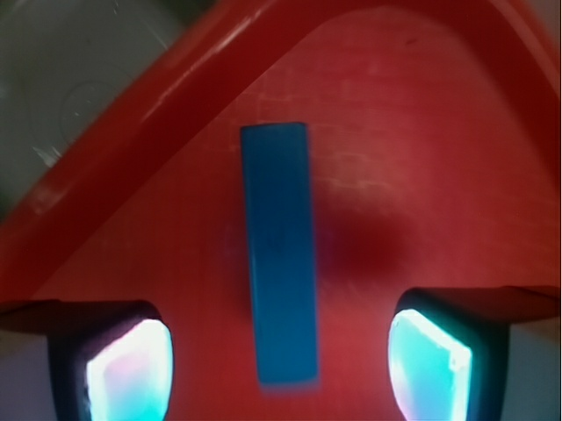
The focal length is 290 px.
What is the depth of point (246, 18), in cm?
10.3
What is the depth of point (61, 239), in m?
0.114
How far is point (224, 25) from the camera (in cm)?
10.3
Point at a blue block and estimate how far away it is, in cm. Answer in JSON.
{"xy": [278, 249], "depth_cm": 10.9}
